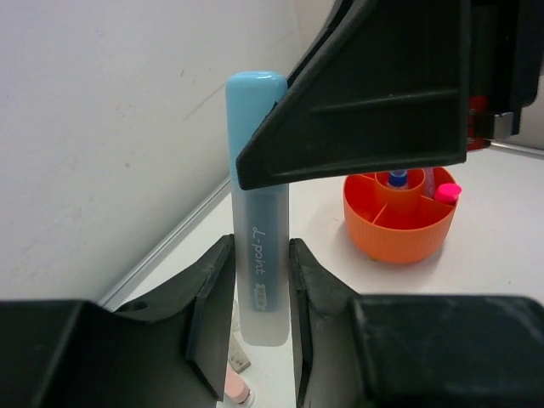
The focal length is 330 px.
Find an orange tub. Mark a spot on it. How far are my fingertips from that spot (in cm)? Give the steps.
Where the fingertips would meet: at (261, 244), depth: about 14.9 cm
Orange tub: at (418, 218), depth: about 44.6 cm
Ahead = object depth - fingertip depth = 44.6 - 14.9 = 29.7 cm
Right of the fingertips: about 20.0 cm
Down from the fingertips: about -0.2 cm
Total distance = sqrt(ahead^2 + right^2 + down^2) = sqrt(29.7^2 + 20.0^2 + (-0.2)^2) = 35.8 cm
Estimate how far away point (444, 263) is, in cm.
46.1
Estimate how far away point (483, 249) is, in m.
0.47
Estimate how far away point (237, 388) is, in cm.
36.5
